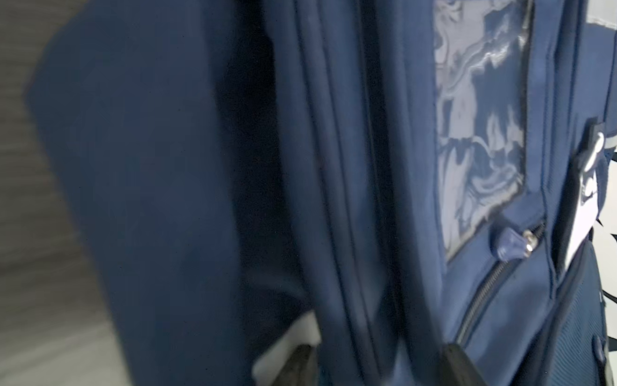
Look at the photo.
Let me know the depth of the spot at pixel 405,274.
Roughly 9 centimeters

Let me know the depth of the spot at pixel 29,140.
Roughly 9 centimeters

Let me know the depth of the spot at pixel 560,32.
Roughly 15 centimeters

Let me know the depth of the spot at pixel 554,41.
Roughly 14 centimeters

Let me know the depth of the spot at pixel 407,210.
Roughly 8 centimeters

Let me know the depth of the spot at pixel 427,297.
Roughly 9 centimeters

